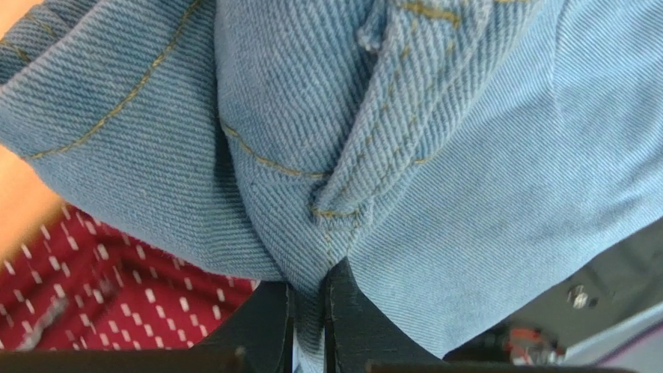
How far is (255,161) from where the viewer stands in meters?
0.10

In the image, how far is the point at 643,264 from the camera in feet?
1.01

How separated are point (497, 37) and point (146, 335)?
0.21 m

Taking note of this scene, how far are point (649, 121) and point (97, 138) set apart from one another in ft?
0.62

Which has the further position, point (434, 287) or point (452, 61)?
point (434, 287)

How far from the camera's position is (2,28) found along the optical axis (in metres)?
0.17

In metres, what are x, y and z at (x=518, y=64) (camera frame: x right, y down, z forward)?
(0.060, -0.039, 0.159)

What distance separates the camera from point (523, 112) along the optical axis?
171 mm

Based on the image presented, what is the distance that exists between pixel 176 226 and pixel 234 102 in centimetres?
3.0

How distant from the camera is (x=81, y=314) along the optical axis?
235mm

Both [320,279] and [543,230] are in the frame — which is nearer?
[320,279]

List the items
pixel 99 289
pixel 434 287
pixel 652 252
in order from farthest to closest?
pixel 652 252 → pixel 99 289 → pixel 434 287

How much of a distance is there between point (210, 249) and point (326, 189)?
31 millimetres

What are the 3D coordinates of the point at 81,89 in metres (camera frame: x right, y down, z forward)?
(-0.048, -0.019, 0.092)

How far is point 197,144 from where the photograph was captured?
102mm

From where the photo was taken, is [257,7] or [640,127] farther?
[640,127]

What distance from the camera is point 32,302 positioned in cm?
23.5

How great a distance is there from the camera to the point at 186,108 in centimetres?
9.9

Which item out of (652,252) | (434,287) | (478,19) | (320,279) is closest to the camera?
(478,19)

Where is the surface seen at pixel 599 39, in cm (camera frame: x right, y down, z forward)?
(9.2, -5.0, 16.9)

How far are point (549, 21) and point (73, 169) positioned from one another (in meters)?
0.14

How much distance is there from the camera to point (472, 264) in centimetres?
17.2

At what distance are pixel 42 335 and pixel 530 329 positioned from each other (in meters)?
0.30
